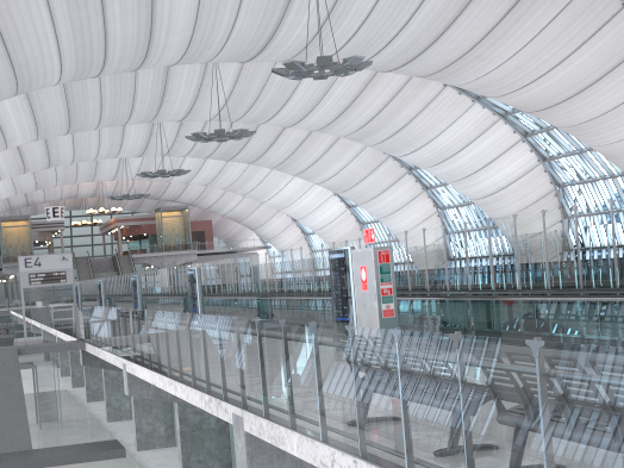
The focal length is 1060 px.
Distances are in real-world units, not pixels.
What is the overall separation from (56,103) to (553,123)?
91.5 feet

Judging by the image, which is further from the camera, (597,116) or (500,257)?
(597,116)

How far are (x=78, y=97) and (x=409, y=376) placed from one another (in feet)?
184

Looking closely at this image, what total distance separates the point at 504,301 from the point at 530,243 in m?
2.50

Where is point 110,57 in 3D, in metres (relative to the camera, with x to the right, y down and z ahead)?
(-8.86, -7.71, 46.38)

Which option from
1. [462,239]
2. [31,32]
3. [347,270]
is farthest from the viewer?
[31,32]

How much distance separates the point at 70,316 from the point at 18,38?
46.4ft

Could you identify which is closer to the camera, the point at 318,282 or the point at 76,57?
the point at 318,282

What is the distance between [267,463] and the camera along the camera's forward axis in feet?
39.7

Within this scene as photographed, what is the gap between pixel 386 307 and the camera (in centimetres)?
1731

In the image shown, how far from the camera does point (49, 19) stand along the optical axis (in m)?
41.9

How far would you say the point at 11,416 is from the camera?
25.4 meters

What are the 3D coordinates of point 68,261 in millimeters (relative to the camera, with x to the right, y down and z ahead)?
(-7210, 813, 31055)

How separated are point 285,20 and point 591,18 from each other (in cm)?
1385

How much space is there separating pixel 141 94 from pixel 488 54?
2204 centimetres

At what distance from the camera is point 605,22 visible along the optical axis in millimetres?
48513

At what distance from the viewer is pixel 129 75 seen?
60563 mm

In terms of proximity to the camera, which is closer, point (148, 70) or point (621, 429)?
point (621, 429)

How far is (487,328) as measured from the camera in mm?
16369

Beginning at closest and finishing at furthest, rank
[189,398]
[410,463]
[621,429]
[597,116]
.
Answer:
[621,429], [410,463], [189,398], [597,116]

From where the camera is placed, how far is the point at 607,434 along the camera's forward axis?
5.00 m

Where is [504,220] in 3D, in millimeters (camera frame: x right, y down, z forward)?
(3402, -226, 18835)

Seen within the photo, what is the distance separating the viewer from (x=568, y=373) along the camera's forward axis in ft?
17.4
